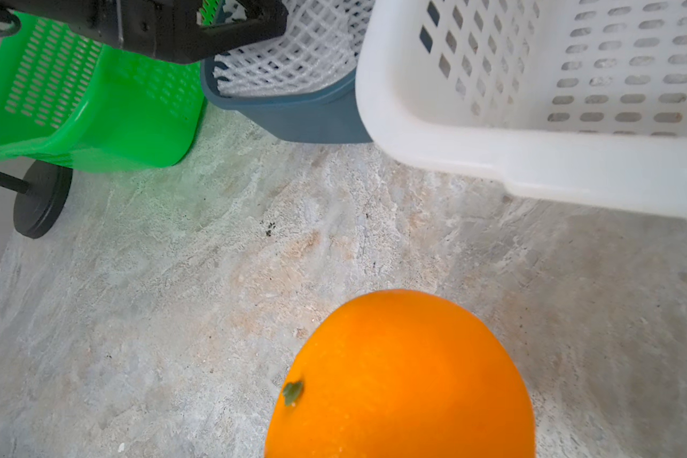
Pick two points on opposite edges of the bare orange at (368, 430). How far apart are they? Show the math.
Physical size: about 6.0 cm
Edge pixels: (268, 430), (535, 430)
Size in the image = 535 - 268 = 267 px
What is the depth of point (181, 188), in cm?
36.0
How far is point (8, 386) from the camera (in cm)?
43.3
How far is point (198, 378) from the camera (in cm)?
28.7
